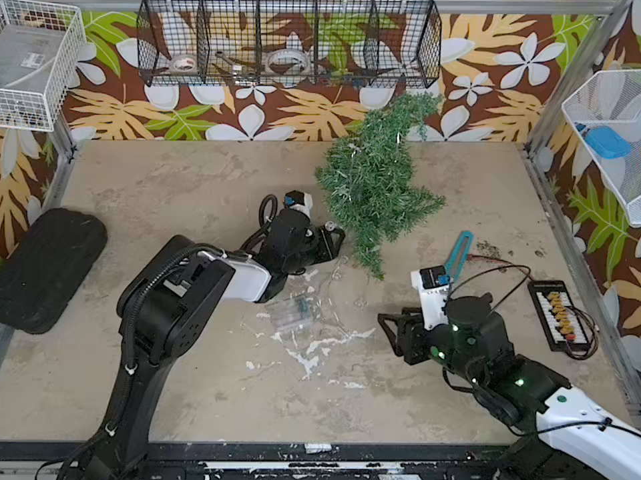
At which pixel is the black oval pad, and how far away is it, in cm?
(35, 282), 91.8 cm
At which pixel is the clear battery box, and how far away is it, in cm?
(300, 313), 94.3 cm
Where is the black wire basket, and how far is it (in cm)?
(203, 29), 98.1 cm
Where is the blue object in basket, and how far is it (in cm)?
(609, 145), 86.7 cm
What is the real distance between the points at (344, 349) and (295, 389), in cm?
11.5
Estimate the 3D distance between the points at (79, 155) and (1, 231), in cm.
29.2
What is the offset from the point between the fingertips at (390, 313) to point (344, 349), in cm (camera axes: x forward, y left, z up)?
6.3, 7.0, -8.2
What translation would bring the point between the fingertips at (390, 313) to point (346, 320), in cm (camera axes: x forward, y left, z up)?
10.4, 6.1, -3.8
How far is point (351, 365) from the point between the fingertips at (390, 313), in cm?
13.0
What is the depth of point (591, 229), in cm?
105.7
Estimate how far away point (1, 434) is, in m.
0.81
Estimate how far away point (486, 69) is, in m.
1.10
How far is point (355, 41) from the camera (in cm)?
100.7
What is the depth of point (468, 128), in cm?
123.4
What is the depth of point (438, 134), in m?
1.26
